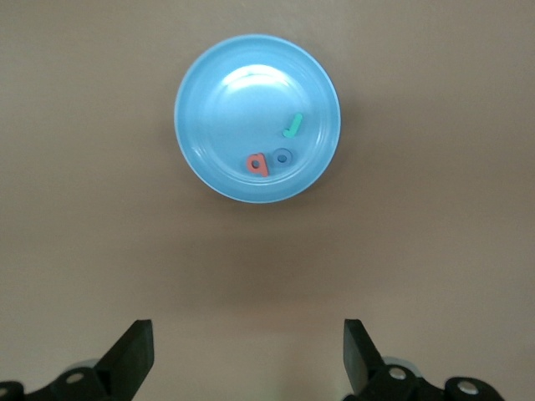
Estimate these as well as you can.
the blue plate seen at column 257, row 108 up/down from approach axis (gripper frame): Up by 0.158 m.
remaining TCP advance to the blue plate: 0.246 m.
